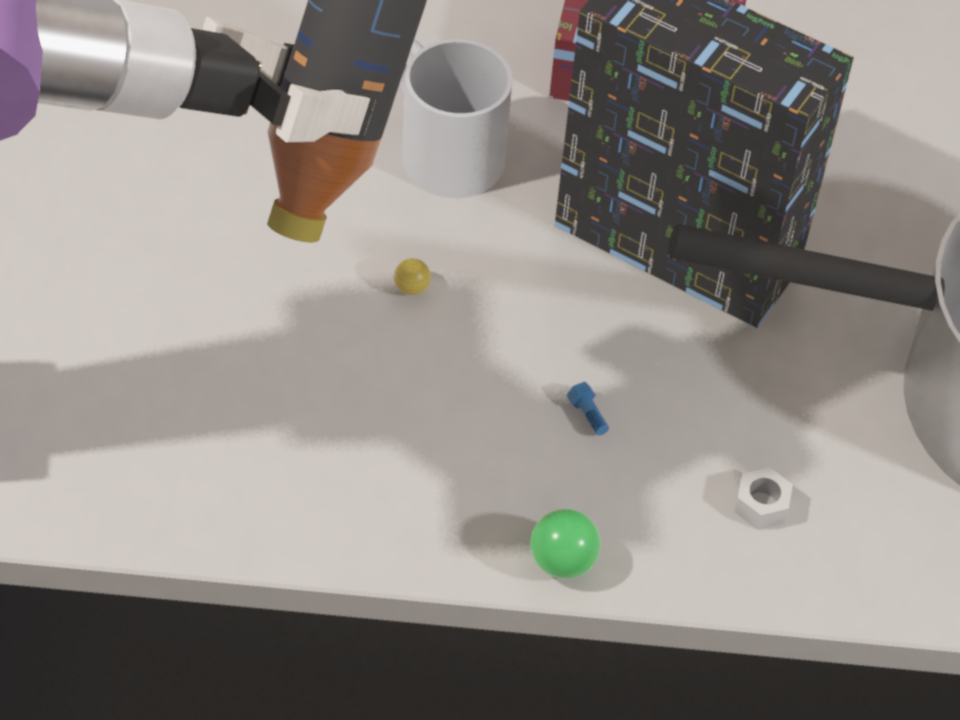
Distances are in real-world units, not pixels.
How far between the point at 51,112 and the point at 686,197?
46.4 cm

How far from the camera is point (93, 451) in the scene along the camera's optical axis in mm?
1436

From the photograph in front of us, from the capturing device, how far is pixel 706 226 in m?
1.48

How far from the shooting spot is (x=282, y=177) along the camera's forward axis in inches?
47.46

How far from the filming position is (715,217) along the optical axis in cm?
146.7

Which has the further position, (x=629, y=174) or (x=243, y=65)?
(x=629, y=174)

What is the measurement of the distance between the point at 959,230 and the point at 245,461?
0.48m

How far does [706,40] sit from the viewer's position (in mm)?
1392

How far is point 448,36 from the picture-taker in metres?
1.67

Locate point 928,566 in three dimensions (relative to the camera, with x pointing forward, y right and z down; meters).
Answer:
(1.415, 0.280, 0.129)

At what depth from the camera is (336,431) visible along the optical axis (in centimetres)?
145.4

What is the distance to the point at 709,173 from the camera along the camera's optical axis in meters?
1.44

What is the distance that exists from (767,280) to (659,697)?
83.3 centimetres

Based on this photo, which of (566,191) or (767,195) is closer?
(767,195)

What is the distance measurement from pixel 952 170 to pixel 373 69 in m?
0.59

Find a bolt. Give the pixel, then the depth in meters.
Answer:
[588,407], 1.461 meters

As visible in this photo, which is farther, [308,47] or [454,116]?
[454,116]

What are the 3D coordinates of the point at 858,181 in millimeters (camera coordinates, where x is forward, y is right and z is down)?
(1607, 268, -126)

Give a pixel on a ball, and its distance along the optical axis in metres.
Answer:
[412, 276], 1.506 metres
